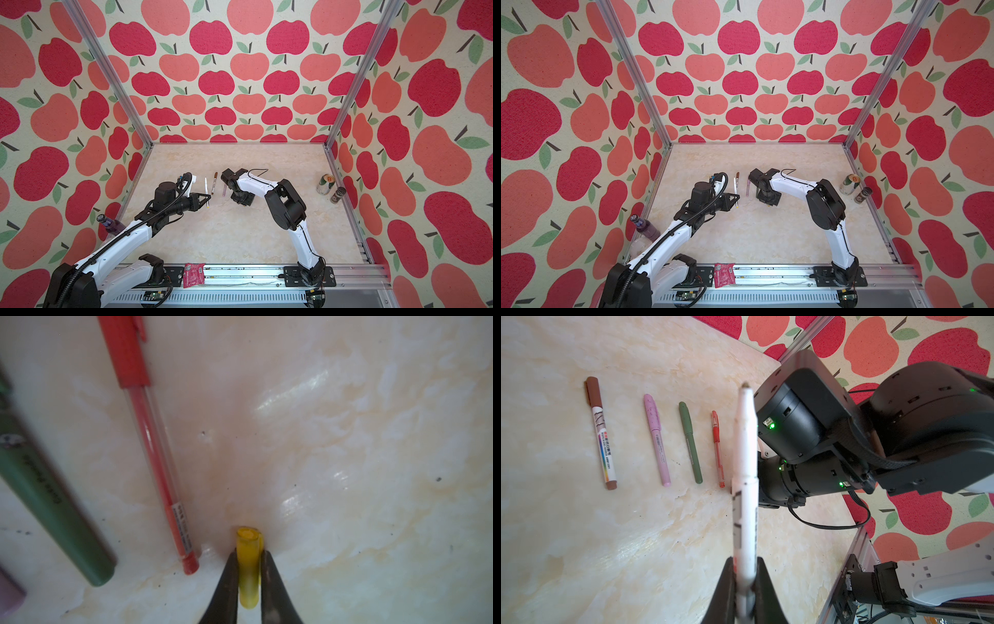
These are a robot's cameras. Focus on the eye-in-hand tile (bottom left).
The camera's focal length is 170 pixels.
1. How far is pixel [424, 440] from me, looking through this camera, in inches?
3.4 in.
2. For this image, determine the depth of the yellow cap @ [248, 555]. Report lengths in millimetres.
86 mm.
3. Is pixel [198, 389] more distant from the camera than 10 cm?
No.
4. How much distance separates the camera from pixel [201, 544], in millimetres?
93 mm.
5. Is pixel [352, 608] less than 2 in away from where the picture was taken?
No.
